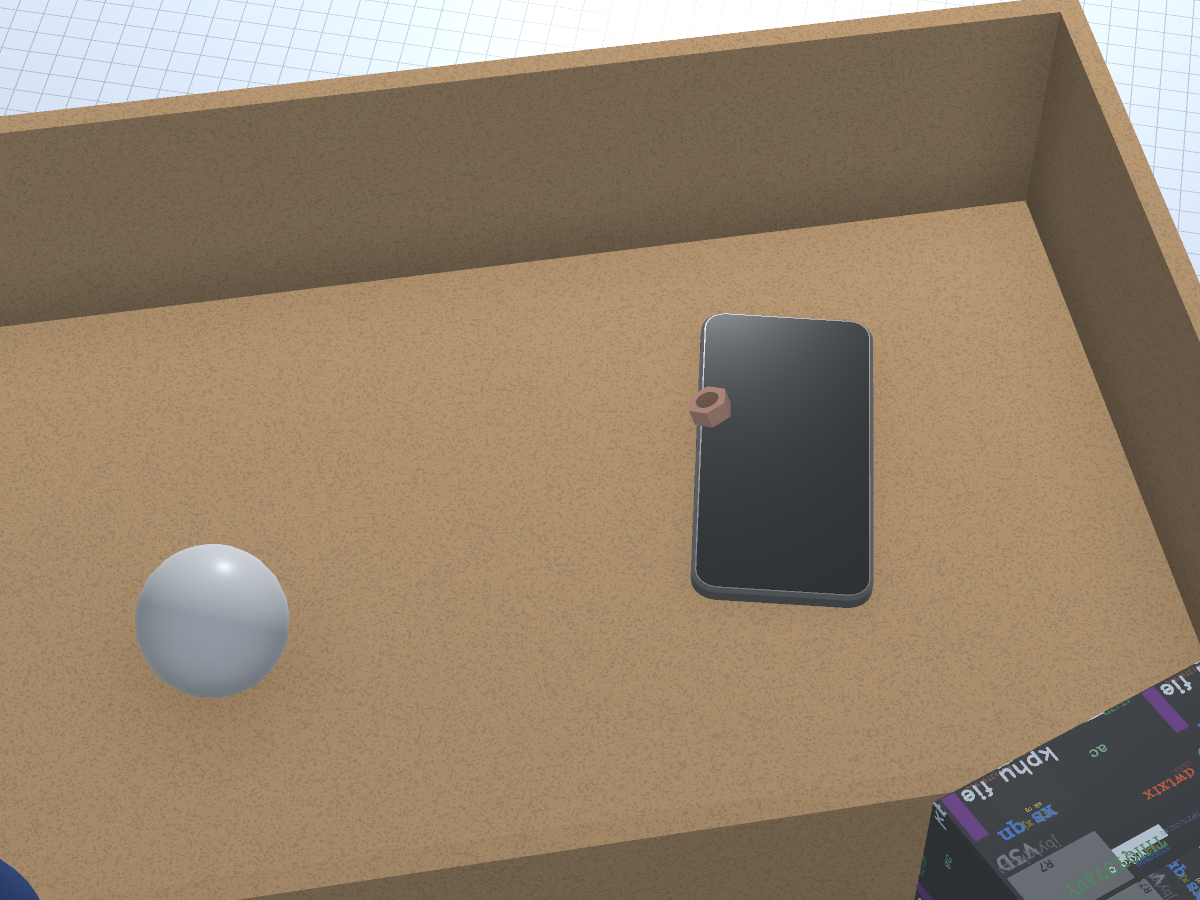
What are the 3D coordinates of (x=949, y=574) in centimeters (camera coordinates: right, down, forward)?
(14.6, 5.2, 147.1)

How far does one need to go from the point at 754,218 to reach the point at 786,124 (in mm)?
58

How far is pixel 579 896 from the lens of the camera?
1259 millimetres

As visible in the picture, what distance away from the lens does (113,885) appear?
1356 mm

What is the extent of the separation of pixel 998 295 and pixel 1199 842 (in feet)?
1.587

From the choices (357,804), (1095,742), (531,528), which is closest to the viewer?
(1095,742)

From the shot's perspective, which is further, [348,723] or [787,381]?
[787,381]

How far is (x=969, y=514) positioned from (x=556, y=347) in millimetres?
198

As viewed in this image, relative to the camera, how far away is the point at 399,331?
154.8 centimetres

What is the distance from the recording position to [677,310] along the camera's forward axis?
156.3 cm

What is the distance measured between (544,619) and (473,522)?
0.059 metres

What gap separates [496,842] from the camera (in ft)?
4.052

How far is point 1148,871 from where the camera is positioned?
1126mm

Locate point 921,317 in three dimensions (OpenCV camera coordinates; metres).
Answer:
(0.143, -0.059, 1.565)

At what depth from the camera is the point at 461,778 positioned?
1.394 m

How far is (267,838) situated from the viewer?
1.372 m

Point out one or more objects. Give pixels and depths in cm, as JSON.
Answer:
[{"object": "nut", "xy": [709, 406], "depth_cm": 151.4}, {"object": "phone", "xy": [786, 463], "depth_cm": 149.6}]

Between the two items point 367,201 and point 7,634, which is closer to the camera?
point 7,634
